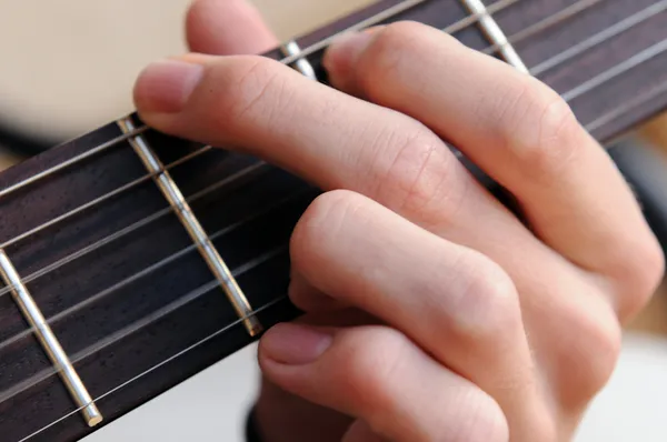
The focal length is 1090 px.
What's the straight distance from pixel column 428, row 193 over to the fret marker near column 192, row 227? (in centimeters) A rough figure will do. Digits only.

5

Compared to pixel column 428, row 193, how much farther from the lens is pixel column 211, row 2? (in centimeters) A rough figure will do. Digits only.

5

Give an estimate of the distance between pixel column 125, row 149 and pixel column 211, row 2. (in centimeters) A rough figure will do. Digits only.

5

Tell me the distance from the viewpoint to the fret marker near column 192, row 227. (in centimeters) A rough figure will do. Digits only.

20

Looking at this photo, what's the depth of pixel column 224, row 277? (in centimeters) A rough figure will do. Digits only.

20

